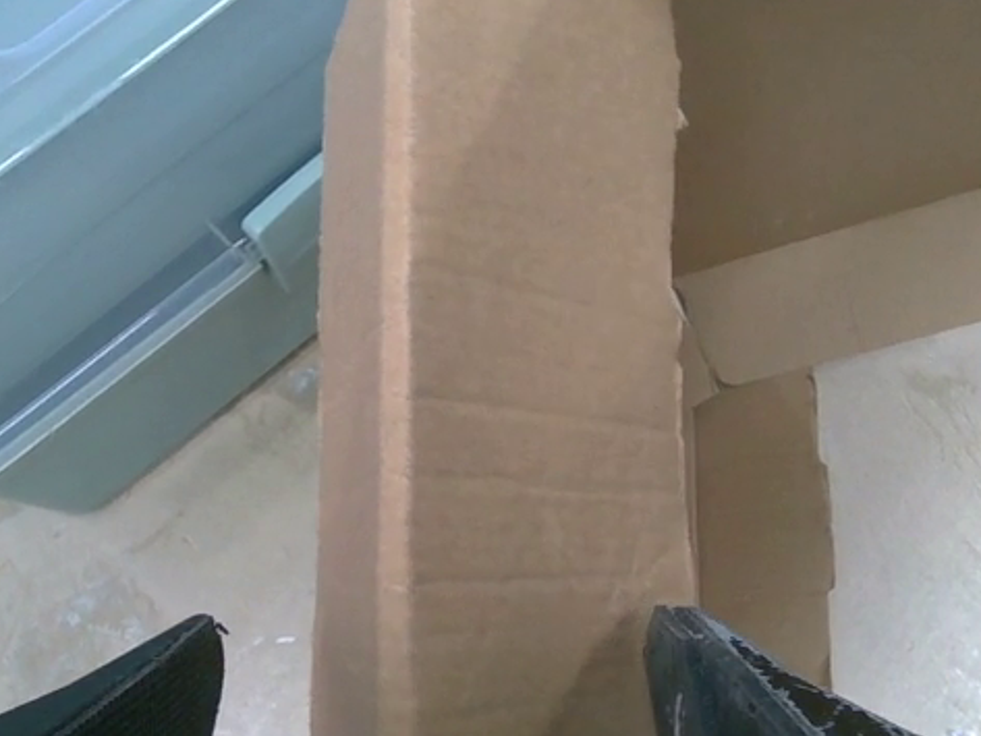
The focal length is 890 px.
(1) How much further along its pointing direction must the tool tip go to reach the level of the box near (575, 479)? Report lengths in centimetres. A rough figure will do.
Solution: About 2cm.
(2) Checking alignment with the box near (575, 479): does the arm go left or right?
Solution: Right.
